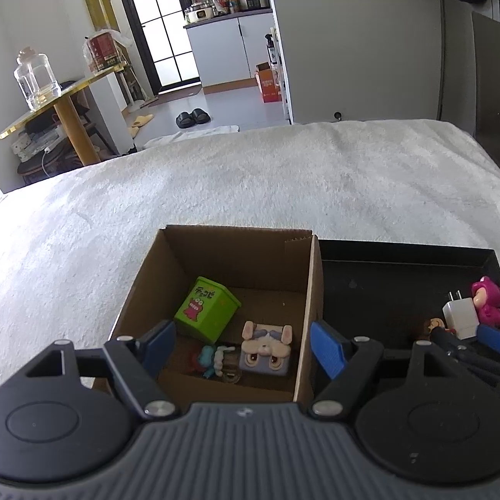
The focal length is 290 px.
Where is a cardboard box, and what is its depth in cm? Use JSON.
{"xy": [298, 300], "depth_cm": 30.0}
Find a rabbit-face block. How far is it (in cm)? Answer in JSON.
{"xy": [266, 348], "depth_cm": 23.2}
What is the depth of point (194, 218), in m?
0.458
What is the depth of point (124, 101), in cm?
258.6
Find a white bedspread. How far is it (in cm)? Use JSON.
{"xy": [286, 185], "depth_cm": 47.4}
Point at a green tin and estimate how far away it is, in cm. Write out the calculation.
Position in the image: (207, 310)
Edge pixels: (185, 297), (228, 324)
Size in pixels = sqrt((228 - 185)^2 + (324 - 297)^2) = 51 px
Physical size: about 4.8 cm
Depth = focal length * physical size / size in pixels = 290 * 4.8 / 51 = 27.3 cm
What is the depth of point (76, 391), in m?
0.059
